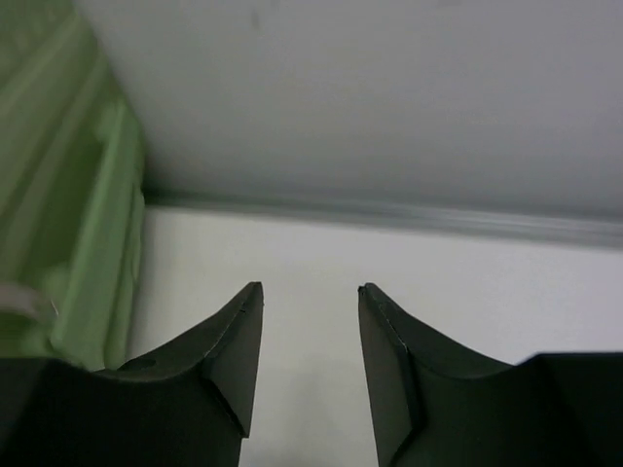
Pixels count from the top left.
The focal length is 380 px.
The surface at (371, 54) vs the surface at (473, 353): is the first one farther from the camera? (yes/no)
=> yes
The surface at (223, 199) vs the surface at (415, 251): is the first one farther from the camera? (yes/no)
=> yes
The surface at (196, 363) vs the surface at (184, 105): is the first one farther from the camera? (yes/no)
=> no
